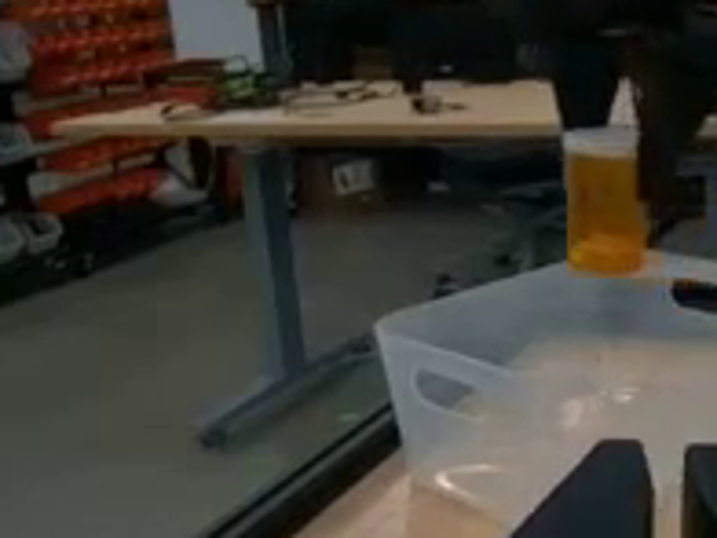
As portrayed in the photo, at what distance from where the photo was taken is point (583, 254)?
586 mm

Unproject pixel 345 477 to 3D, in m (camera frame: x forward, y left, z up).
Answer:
(0.619, 0.005, -0.107)

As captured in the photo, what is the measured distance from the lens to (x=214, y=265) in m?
5.067

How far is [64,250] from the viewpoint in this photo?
16.489 ft

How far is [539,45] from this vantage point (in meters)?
0.562

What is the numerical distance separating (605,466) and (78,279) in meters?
5.056

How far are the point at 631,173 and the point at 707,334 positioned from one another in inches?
5.81

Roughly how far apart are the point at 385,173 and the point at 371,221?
49.2 centimetres

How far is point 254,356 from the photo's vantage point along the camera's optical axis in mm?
3814

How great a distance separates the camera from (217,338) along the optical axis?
13.384 feet

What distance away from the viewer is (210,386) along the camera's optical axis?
3595 millimetres

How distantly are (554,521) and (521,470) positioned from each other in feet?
1.567

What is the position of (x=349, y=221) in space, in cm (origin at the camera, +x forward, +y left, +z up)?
(531.5, 2.1, 20.7)

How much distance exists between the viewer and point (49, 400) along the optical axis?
3.656 meters

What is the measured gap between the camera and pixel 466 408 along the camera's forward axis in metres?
0.574

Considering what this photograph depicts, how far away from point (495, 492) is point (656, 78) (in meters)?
0.211

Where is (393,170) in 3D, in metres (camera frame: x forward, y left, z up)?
(5.639, -0.181, 0.461)
